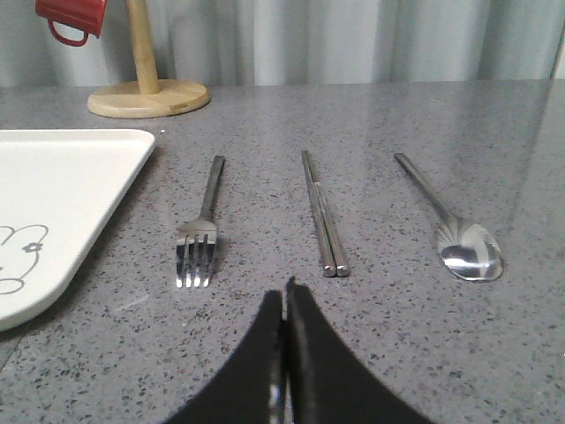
In a swap of the fork @ (197, 238) and the spoon @ (468, 249), is the spoon @ (468, 249)'s trip across the image toward the right or left?
=> left
Taking x as the pixel column, increasing rightward, which object would argmax over x return: the fork @ (197, 238) or the spoon @ (468, 249)?
=> the spoon
